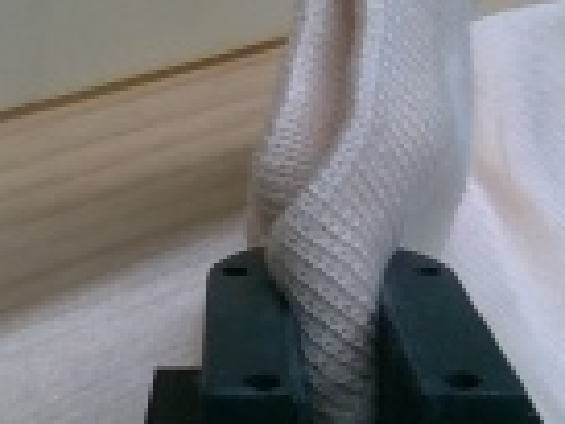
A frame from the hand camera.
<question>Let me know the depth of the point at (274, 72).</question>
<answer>Around 20.0cm.</answer>
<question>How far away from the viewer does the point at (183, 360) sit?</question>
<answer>Around 15.1cm.</answer>
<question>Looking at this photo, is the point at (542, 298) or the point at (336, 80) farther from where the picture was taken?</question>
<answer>The point at (542, 298).</answer>
